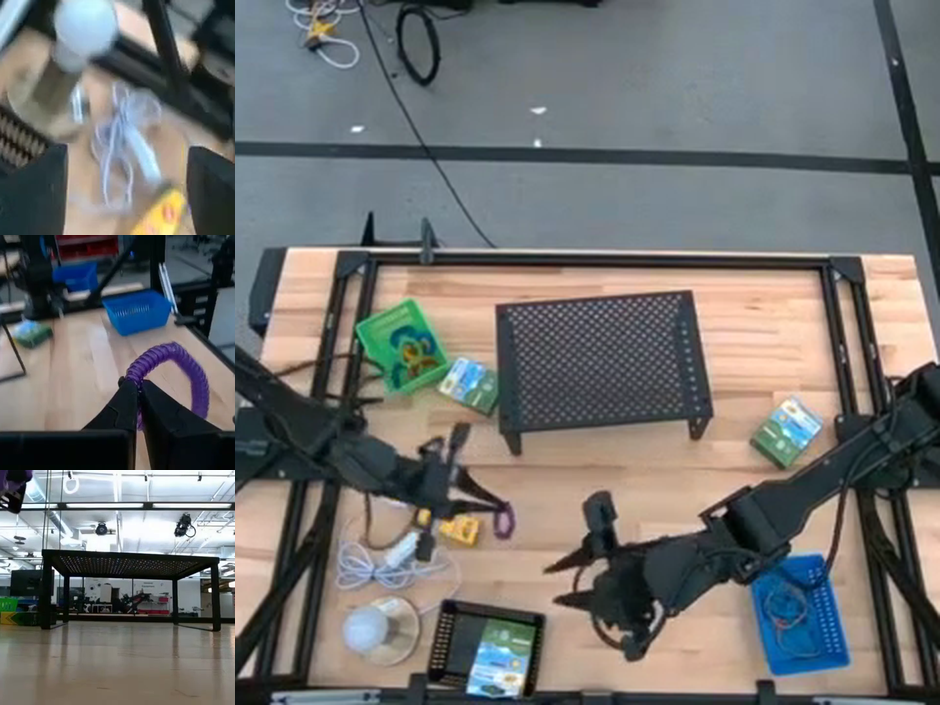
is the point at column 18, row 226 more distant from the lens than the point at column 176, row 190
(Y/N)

N

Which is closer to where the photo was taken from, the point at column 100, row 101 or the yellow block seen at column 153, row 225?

yellow block seen at column 153, row 225

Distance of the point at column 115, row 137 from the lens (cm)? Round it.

45

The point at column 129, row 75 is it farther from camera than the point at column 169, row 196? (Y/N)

Y

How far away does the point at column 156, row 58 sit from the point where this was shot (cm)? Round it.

58

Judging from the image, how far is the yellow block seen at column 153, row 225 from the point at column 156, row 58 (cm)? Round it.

26

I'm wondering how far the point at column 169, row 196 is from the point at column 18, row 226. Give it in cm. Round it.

38

